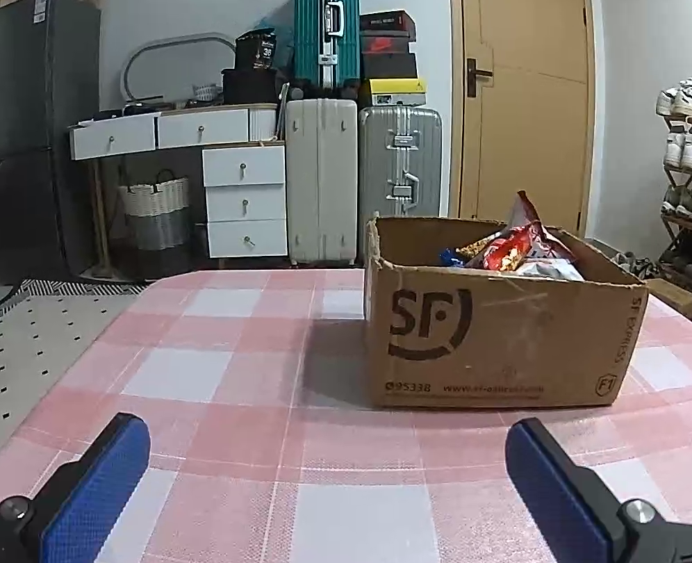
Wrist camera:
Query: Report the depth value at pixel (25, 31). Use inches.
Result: 58.3 in
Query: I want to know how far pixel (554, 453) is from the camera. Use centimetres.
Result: 8.6 cm
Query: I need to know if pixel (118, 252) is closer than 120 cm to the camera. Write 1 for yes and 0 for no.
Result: 0
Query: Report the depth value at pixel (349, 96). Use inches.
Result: 80.4 in
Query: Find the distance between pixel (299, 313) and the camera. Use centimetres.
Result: 52.7 cm
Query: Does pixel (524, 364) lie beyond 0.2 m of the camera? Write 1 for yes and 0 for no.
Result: 1
